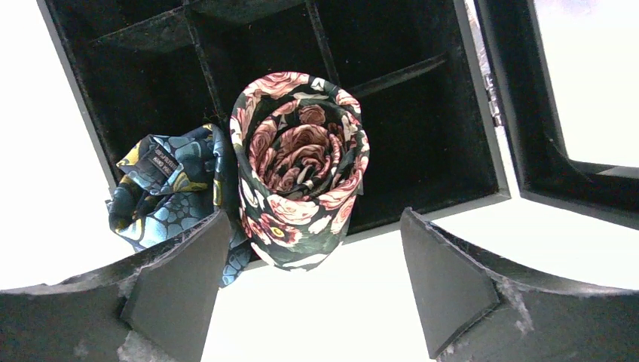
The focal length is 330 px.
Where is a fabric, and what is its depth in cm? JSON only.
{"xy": [298, 136], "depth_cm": 21.1}
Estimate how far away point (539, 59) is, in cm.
16.5
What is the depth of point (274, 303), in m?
0.296
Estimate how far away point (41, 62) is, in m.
0.282
